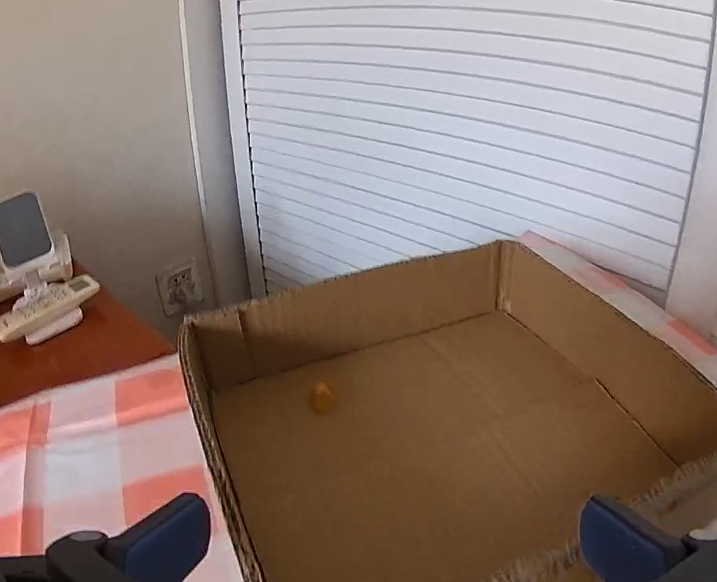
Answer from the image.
What is the range offset of the point at x=450, y=52 behind the point at x=621, y=71?
By about 13.5 centimetres.
Is the point at x=659, y=138 less than 100 centimetres from the camera?
Yes.
Please tell me the depth of the point at x=191, y=52 as seen from the camera.
The depth is 88.3 centimetres.
I'd like the distance from the camera to the point at x=389, y=1.
Its depth is about 64.2 centimetres.
How much distance separates the camera from the point at x=476, y=579?
I'd estimate 25.3 centimetres.
Estimate the distance that separates the point at x=450, y=52 and the point at x=389, y=1.
It's about 10.7 centimetres.
Please compute the straight-line distance between the point at x=621, y=71 and the point at x=659, y=138.
approx 7.1 centimetres
